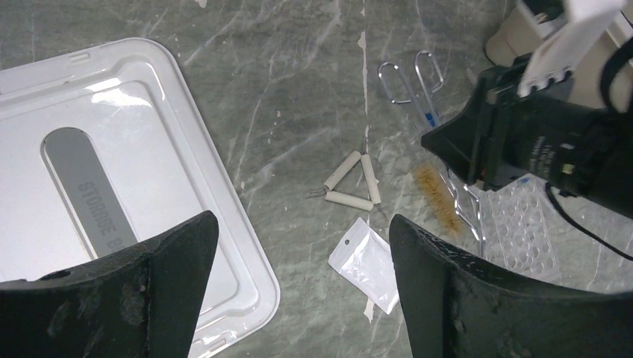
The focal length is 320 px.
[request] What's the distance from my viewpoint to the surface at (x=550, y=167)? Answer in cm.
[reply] Looks like 21.8 cm.
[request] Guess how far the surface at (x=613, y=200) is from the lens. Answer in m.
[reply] The surface at (x=613, y=200) sits about 0.192 m away.
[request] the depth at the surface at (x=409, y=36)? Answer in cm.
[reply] 39.4 cm, roughly.
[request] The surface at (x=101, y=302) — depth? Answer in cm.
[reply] 6.8 cm, roughly.
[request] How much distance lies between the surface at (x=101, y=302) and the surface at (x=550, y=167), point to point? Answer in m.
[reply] That's roughly 0.258 m.
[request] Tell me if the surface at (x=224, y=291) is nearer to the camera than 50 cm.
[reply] Yes
